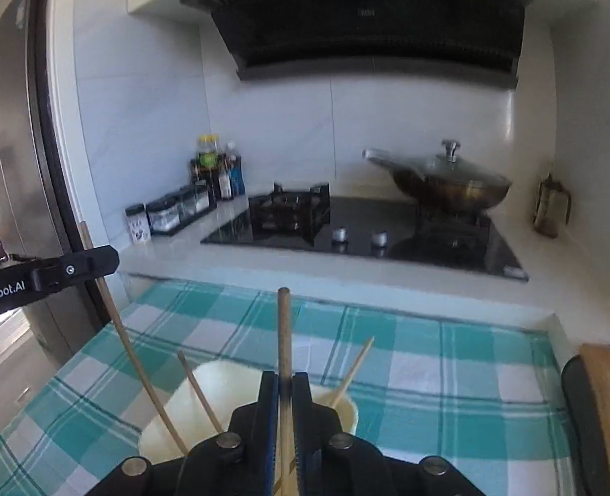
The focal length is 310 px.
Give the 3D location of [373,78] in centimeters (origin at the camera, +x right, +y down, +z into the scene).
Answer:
(22.6, -55.6, 86.9)

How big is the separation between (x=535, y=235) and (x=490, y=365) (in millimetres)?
568

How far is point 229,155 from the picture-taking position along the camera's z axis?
1.037 m

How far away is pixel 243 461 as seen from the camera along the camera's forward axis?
0.217 ft

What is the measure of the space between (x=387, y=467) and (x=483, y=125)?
3.423 ft

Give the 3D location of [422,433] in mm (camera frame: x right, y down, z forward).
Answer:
(150, 218, 304)

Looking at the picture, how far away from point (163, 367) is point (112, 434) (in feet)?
0.466

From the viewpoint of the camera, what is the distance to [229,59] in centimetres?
96.3

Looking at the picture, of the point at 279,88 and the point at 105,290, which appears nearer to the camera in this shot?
the point at 105,290

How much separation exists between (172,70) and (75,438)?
105.2cm

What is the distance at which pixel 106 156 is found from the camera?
659 mm

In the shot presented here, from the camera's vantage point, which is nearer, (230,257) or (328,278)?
(328,278)

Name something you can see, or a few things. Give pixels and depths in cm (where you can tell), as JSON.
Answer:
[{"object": "lidded wok", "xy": [452, 184], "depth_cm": 56.3}, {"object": "cream utensil holder", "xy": [214, 378], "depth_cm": 26.3}, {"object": "black gas hob", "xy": [363, 233], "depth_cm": 70.8}, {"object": "steel fridge", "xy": [9, 164]}, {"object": "upright chopstick", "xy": [283, 328], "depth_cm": 13.2}, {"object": "teal checked cloth", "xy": [427, 362], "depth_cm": 41.1}]

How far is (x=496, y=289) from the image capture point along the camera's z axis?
47.9 cm

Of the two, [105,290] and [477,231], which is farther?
[477,231]

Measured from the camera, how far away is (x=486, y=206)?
1.971 ft

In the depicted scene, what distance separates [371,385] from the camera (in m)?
0.382

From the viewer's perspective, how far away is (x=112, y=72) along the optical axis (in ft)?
2.023
